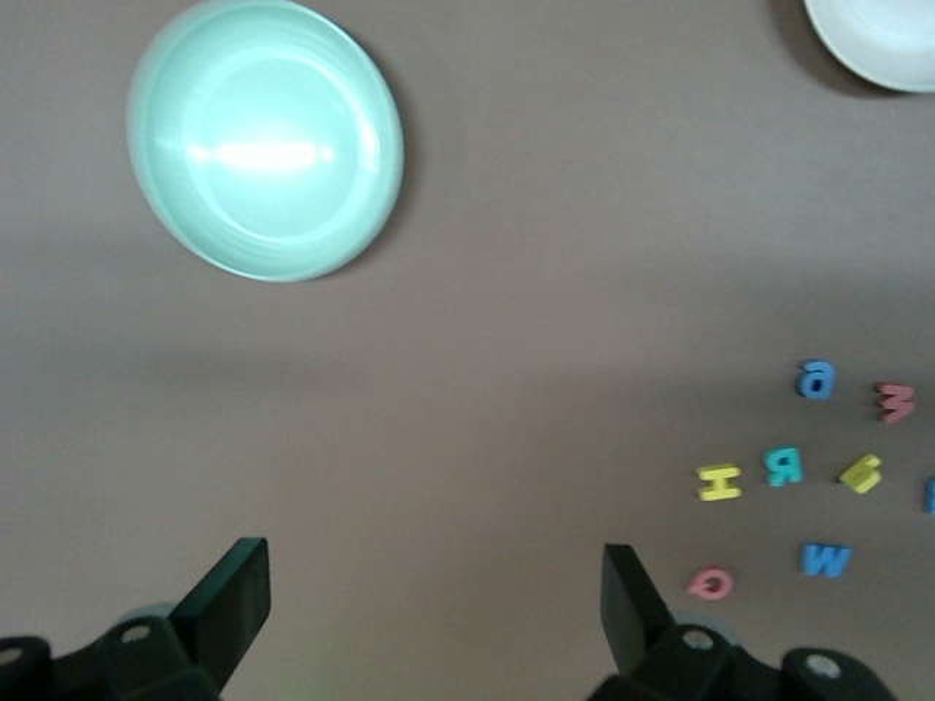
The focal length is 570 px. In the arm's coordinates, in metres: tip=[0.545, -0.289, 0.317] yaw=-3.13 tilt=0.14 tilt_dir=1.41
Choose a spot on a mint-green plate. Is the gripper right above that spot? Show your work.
Mint-green plate: pixel (265, 135)
Going straight down, the gripper lands at: (469, 343)
Gap right in the picture ≈ -0.154 m
Gap up in the picture ≈ 0.168 m
Picture right, in the arm's axes = (cos(yaw), sin(yaw)) = (cos(-3.13), sin(-3.13)) = (-1.000, -0.012)
Picture up, in the arm's axes = (-sin(yaw), cos(yaw)) = (0.012, -1.000)
Move = gap right · picture right + gap up · picture up = -0.154 · (-1.000, -0.012) + 0.168 · (0.012, -1.000) = (0.156, -0.166) m
New position = tip + move = (0.545, -0.289) + (0.156, -0.166) = (0.701, -0.455) m
Distance to move = √(0.156² + (-0.166)²) = 0.228 m
Lined up (within 0.02 m)? 0.228 ≥ 0.02, so no
